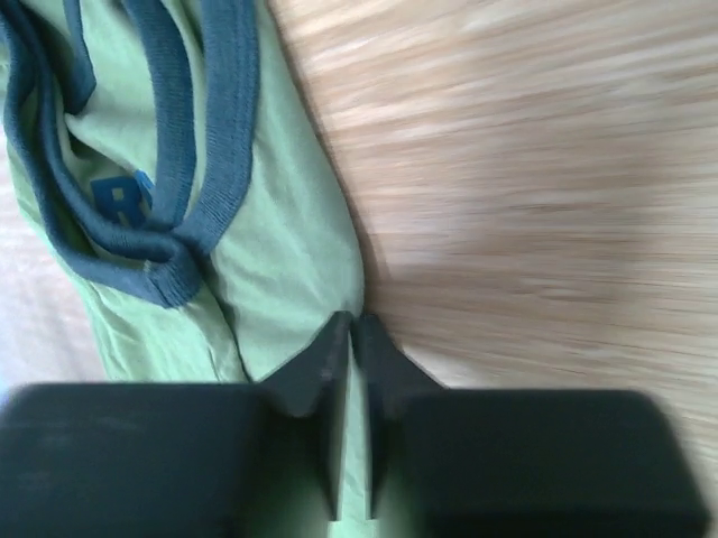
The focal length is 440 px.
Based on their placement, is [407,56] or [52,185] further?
[52,185]

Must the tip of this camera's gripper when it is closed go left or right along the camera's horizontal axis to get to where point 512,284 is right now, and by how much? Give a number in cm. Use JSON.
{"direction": "right", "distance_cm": 4.3}

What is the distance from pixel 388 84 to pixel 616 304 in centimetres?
8.0

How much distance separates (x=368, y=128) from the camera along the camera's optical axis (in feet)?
0.417

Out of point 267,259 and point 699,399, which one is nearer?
point 699,399

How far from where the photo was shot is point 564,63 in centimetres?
9.3

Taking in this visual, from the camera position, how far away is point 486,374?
5.11 inches

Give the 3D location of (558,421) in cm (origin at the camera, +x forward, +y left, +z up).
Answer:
(3.3, -1.5, -1.2)

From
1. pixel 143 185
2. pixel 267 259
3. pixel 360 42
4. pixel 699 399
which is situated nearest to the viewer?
pixel 699 399

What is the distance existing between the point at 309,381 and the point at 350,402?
0.080 metres

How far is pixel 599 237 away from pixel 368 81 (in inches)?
2.86

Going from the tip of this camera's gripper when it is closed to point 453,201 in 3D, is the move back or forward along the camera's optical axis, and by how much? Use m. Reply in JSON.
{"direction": "back", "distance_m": 0.031}

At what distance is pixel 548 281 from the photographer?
0.361ft

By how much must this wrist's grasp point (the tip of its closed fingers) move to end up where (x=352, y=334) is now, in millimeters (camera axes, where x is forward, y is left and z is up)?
(-4, 0, -4)

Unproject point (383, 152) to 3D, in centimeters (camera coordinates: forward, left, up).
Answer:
(12.7, -0.6, 3.3)

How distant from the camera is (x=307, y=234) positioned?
148 millimetres

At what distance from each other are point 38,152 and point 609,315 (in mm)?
232

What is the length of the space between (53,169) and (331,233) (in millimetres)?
142

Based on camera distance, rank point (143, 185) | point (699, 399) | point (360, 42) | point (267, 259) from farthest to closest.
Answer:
1. point (143, 185)
2. point (267, 259)
3. point (360, 42)
4. point (699, 399)

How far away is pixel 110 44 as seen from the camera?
167mm

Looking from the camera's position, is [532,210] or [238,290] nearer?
[532,210]

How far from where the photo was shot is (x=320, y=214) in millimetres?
141

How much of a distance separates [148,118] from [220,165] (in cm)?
4.8

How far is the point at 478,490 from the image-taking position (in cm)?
3.0

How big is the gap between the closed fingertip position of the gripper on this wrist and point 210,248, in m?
0.065

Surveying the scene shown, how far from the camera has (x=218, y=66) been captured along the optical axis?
139 mm

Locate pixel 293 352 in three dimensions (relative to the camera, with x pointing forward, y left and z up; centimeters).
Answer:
(17.0, 2.6, -3.3)
